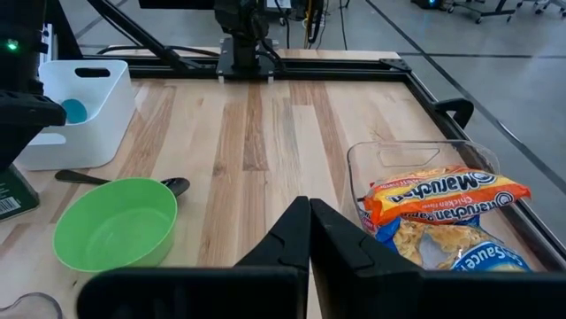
**Question:** Which would the camera see as farther away: point <438, 39> or point <398, 215>?
**Answer:** Point <438, 39>.

**Question:** Looking at this photo, what's the depth of point <495, 136>?
**Answer:** Roughly 197.3cm.

**Question:** Measure how far point <486, 89> and point <41, 115> are from each other.
**Answer:** Roughly 303.6cm.

**Question:** is point <41, 115> nearer to camera compared to point <486, 89>
Yes or no?
**Answer:** Yes.

**Question:** I'd like to know the distance between point <398, 215> and point <291, 125>.
**Answer:** Roughly 30.0cm.

**Question:** the depth at point <291, 125>?
**Answer:** Roughly 52.0cm.

**Question:** What depth would a depth sensor at the camera report for point <505, 197>?
**Answer:** Roughly 24.9cm.

**Question:** Kindly provide the distance between point <505, 197> and point <495, 136>.
**Answer:** Roughly 215.5cm.

